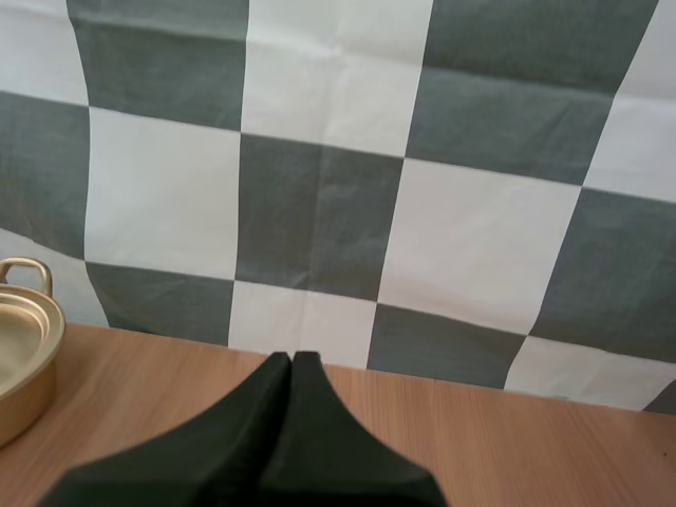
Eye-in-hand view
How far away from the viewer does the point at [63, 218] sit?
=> 16.9 inches
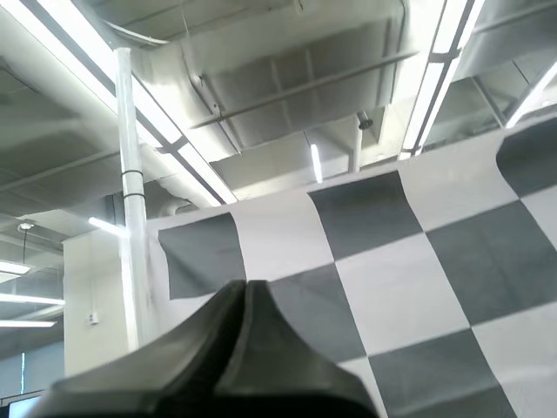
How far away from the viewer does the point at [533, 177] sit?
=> 21.7 inches
